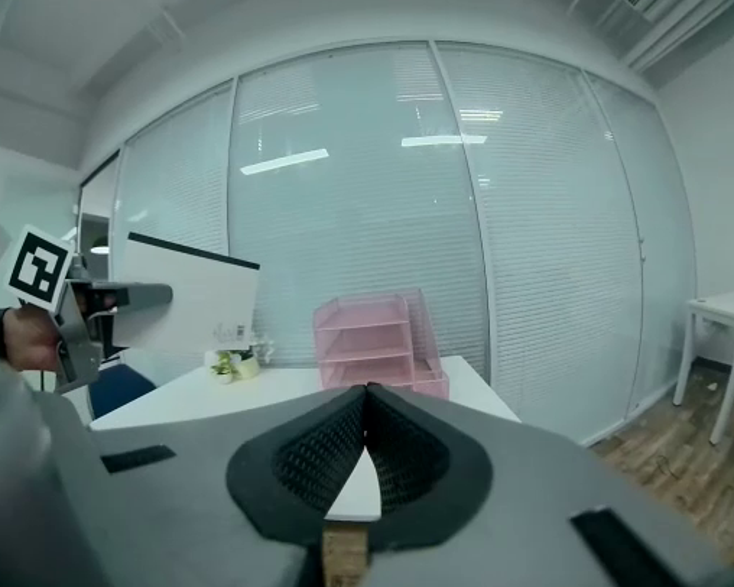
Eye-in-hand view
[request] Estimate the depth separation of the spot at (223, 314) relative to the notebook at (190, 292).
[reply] Around 1.8 in.
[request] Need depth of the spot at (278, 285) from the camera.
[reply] Around 34.1 in.
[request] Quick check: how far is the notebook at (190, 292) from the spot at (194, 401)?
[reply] Around 23.4 in.
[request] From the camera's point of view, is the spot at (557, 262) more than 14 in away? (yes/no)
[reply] Yes.
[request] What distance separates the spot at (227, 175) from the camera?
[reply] Around 33.0 in.
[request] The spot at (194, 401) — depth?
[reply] Around 22.8 in.
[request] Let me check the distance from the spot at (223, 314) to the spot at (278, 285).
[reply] Around 23.7 in.
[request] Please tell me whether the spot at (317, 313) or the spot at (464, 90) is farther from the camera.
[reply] The spot at (464, 90).
